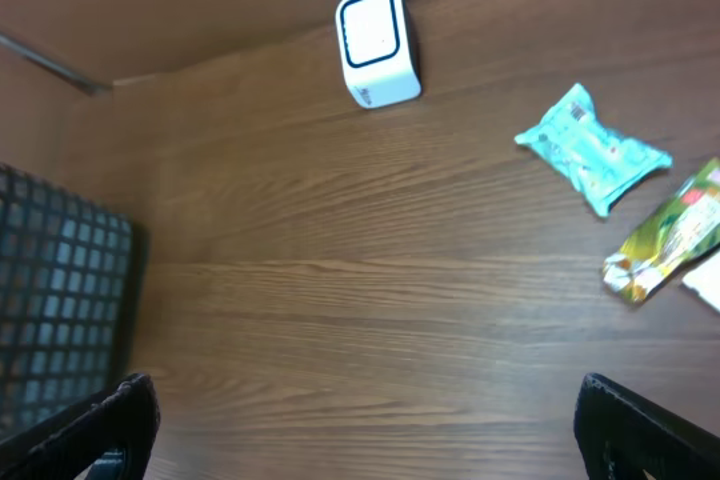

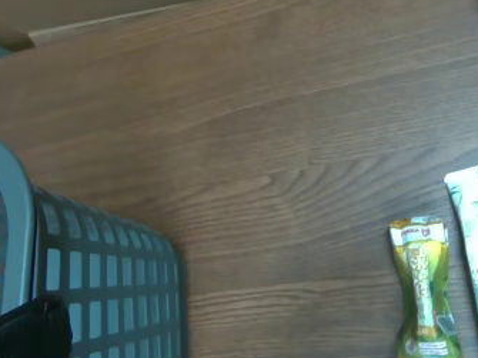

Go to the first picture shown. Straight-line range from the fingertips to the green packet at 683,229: 382mm.
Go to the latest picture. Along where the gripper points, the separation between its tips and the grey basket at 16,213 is 156mm.
